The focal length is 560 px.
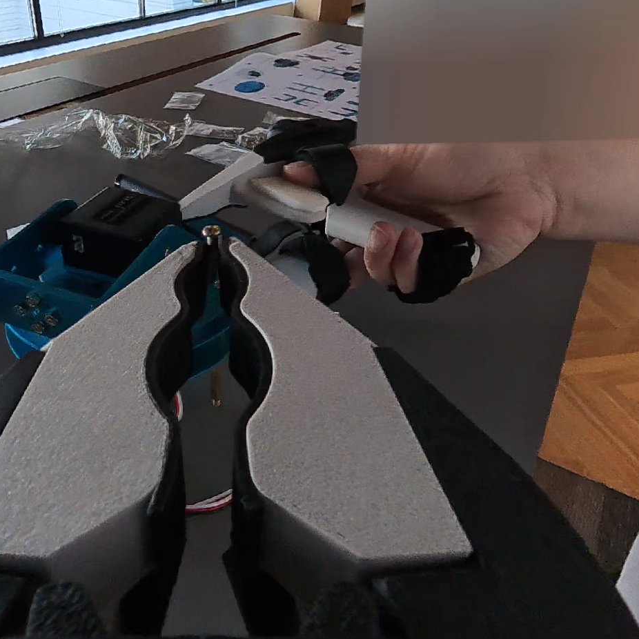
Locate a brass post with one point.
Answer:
(210,243)

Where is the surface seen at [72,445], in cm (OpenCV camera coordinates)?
(-3.5, 1.8, 7.4)

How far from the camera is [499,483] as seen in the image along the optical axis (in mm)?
79

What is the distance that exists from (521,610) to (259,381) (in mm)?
52

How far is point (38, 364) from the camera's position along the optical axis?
86mm

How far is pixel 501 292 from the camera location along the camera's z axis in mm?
418

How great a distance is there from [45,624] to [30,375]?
41 mm

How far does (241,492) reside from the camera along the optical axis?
0.238 feet

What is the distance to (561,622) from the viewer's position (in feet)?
0.214

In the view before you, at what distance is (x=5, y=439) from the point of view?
73mm

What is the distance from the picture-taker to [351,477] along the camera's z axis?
0.077 m

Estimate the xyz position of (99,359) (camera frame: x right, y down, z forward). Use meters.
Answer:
(-0.038, 0.007, 0.089)

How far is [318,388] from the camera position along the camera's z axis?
0.295 feet
